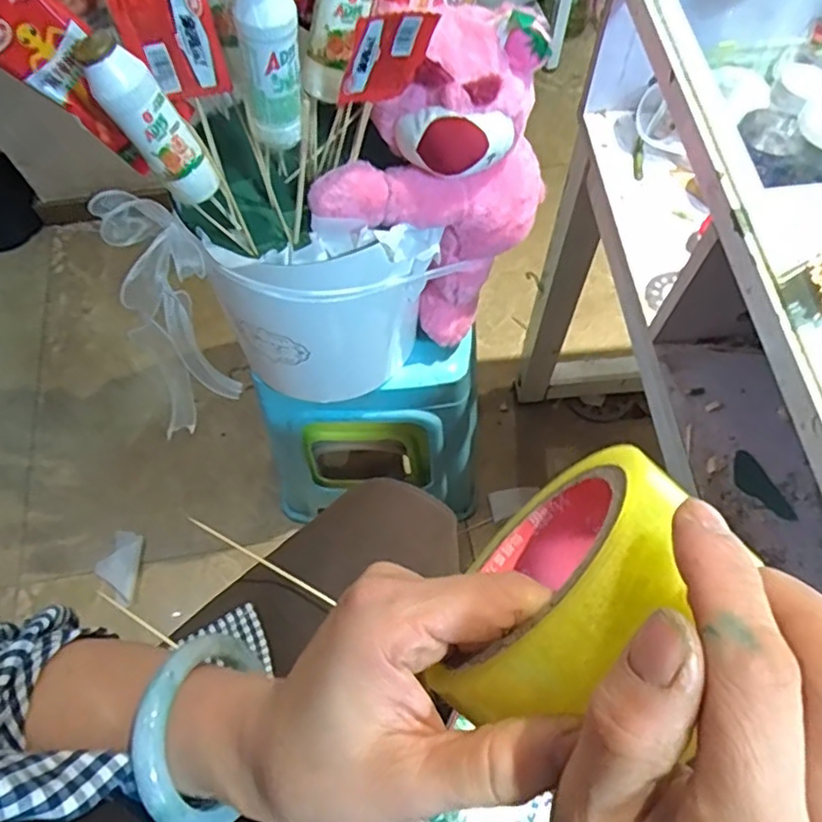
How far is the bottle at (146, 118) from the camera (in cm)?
41.0
